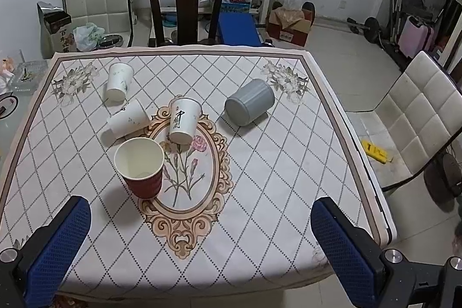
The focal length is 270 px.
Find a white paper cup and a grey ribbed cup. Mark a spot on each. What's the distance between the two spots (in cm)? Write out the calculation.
White paper cup: at (127, 122), depth ≈ 57.1 cm
Grey ribbed cup: at (249, 102), depth ≈ 59.5 cm
Gap in the image plane ≈ 27.7 cm
Depth gap = 59.5 - 57.1 = 2.4 cm
Straight-line distance = sqrt(gap in the image plane^2 + depth gap^2) = sqrt(27.7^2 + 2.4^2) = 27.8 cm
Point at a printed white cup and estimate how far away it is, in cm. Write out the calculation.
Pixel: (184, 119)
Edge pixels: (174, 143), (189, 98)
Span in pixels = sqrt((189 - 174)^2 + (143 - 98)^2) = 47 px
Real span ≈ 10.5 cm
Distance from the camera = focal length * real span / span in pixels = 270 * 10.5 / 47 = 60.3 cm
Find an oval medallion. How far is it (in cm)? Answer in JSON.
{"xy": [198, 218], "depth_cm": 48.6}
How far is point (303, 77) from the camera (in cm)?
78.4
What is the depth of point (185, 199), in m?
0.511
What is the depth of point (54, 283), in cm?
7.4
